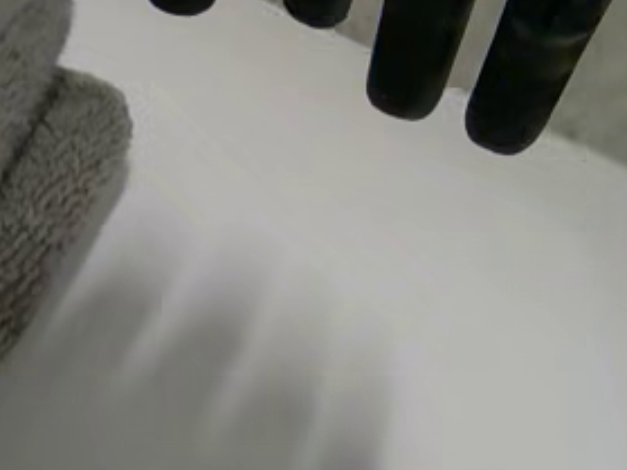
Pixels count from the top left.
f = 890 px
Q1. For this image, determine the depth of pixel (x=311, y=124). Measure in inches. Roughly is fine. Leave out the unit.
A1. 17

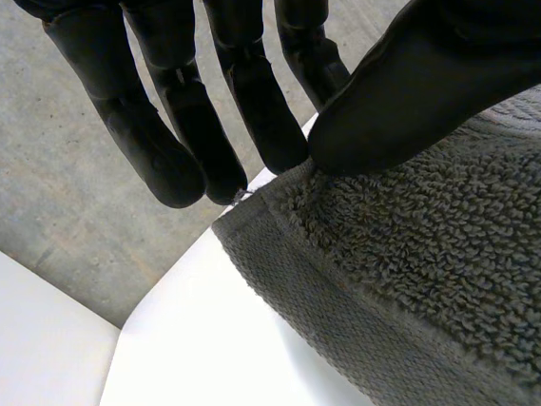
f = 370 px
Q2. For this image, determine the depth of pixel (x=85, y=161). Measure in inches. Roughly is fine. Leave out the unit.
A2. 19

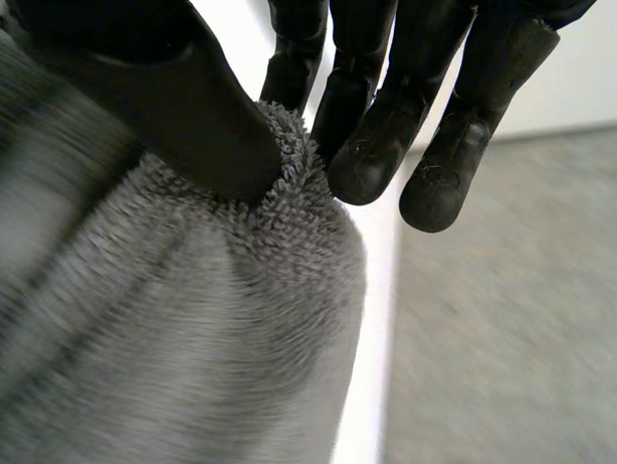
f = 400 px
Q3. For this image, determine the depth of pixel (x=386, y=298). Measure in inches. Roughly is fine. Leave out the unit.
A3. 27

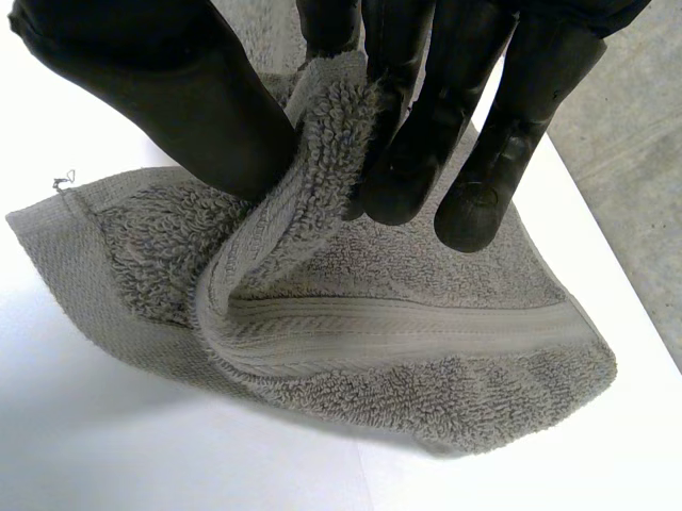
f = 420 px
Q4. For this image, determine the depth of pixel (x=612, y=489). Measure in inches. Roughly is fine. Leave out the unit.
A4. 11

